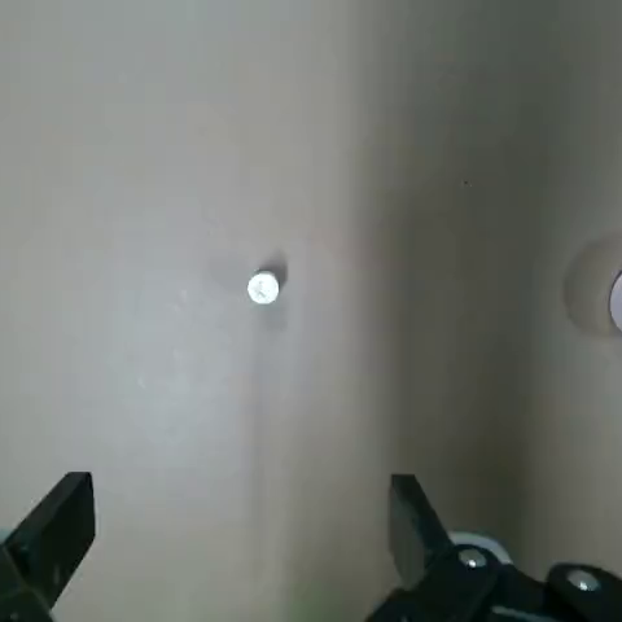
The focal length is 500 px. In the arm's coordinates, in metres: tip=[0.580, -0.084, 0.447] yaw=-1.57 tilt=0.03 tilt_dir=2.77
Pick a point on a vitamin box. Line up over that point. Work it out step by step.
Vitamin box: pixel (263, 287)
Going straight down, the gripper lands at: (275, 302)
Error right in the picture ≈ -0.012 m
Error up in the picture ≈ 0.023 m
Picture right, in the arm's axes = (cos(yaw), sin(yaw)) = (cos(-1.57), sin(-1.57)) = (0.001, -1.000)
Picture up, in the arm's axes = (-sin(yaw), cos(yaw)) = (1.000, 0.001)
Move = error right × picture right + error up × picture up = -0.012 × (0.001, -1.000) + 0.023 × (1.000, 0.001) = (0.023, 0.012) m
Target = tip + move = (0.580, -0.084) + (0.023, 0.012) = (0.603, -0.072) m
Distance to move = √(0.023² + 0.012²) = 0.026 m
Lined up before the move (within 0.02 m)? 0.026 ≥ 0.02, so no
